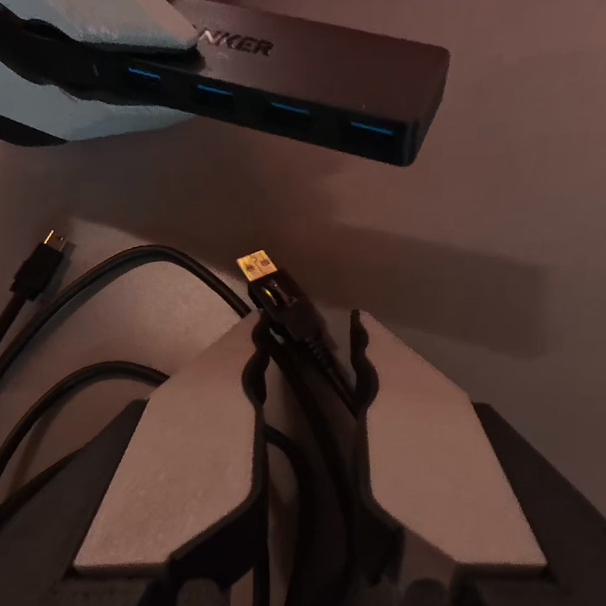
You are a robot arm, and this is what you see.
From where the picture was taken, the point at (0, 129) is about 17.9 centimeters away.
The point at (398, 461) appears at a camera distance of 7.6 centimeters.
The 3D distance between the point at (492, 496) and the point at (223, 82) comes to 10.5 centimeters.
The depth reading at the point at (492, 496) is 6.9 centimeters.
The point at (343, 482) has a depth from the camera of 13.2 centimeters.
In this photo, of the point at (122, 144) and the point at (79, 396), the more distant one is the point at (122, 144).
